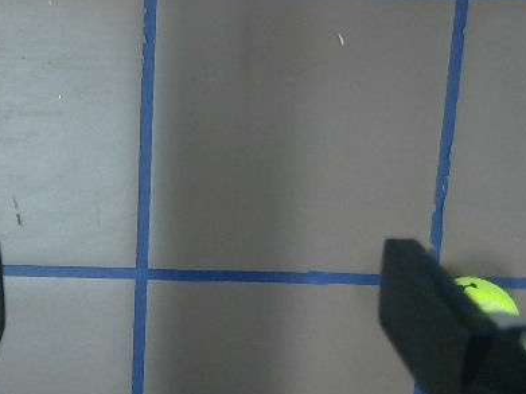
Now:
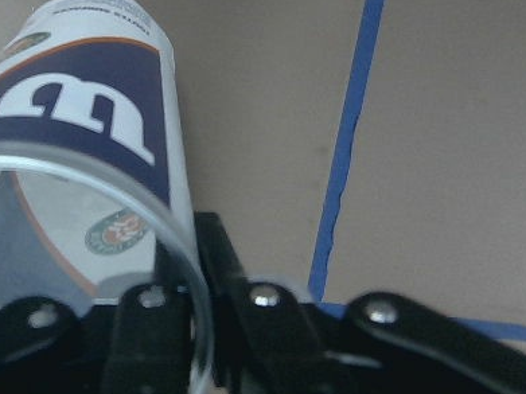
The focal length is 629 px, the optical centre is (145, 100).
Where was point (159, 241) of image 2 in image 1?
moved
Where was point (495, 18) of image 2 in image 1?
out of view
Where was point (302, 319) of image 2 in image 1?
on the gripper
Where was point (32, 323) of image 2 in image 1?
on the gripper
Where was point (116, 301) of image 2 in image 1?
on the gripper
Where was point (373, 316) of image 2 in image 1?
on the gripper
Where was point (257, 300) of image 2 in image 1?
on the gripper
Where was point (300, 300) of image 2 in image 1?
on the gripper
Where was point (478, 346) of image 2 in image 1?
on the gripper
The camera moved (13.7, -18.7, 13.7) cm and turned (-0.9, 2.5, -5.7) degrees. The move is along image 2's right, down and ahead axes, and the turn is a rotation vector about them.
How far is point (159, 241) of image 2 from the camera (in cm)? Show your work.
Same point in image 1: it moved, so can't triangulate
Estimated depth ≈ 13.2 cm
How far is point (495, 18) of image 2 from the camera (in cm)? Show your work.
Same point in image 1: out of view, so can't triangulate
Estimated depth ≈ 32.9 cm
